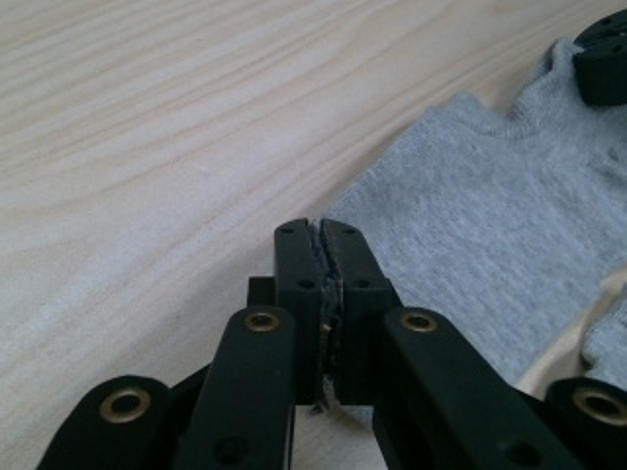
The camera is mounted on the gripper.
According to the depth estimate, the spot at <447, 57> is 18 cm from the camera.
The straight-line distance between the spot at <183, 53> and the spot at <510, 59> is 14 cm.
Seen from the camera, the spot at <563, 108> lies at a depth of 17 cm.
